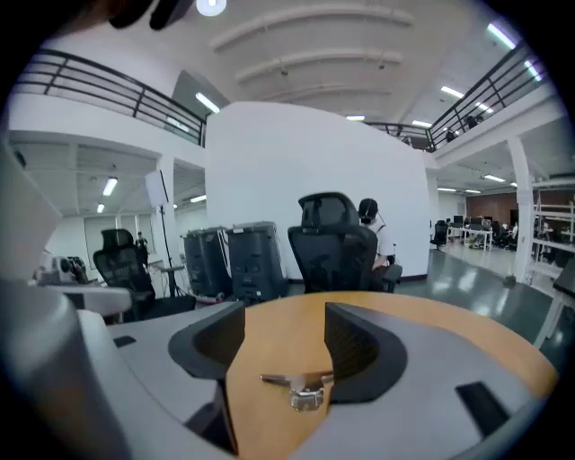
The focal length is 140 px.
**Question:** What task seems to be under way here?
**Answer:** Picking up a small metal object

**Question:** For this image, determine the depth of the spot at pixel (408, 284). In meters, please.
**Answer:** Roughly 1.52 m.

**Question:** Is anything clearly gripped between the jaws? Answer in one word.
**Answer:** No

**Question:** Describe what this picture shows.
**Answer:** A fisheye view from a gripper shows its dark jaws over a wooden surface with a small shiny metal object, with office chairs, dark cases and a seated person in a large white-walled workspace behind.

